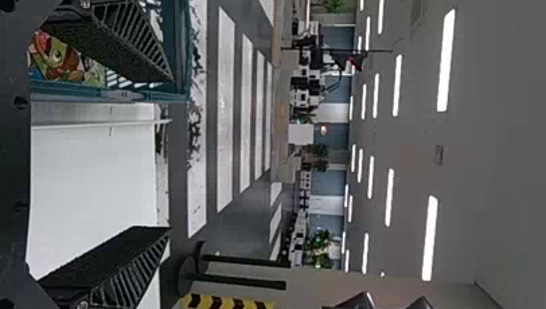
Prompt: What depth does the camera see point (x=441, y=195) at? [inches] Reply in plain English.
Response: Point (x=441, y=195) is at a depth of 145.5in.

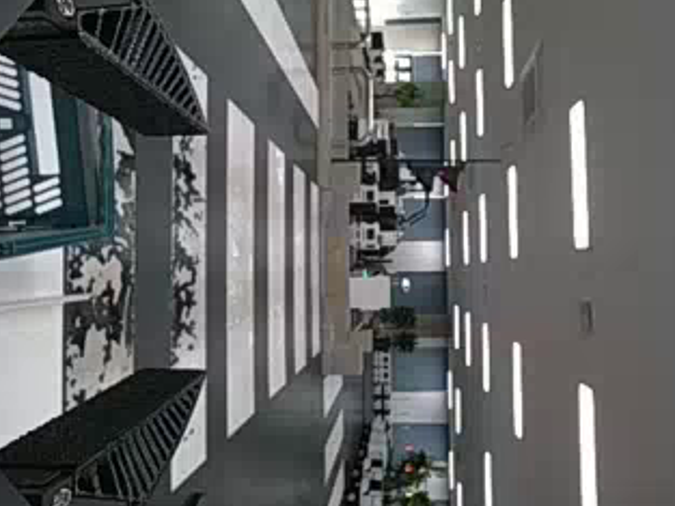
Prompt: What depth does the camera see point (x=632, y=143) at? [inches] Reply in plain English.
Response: Point (x=632, y=143) is at a depth of 117.0in.

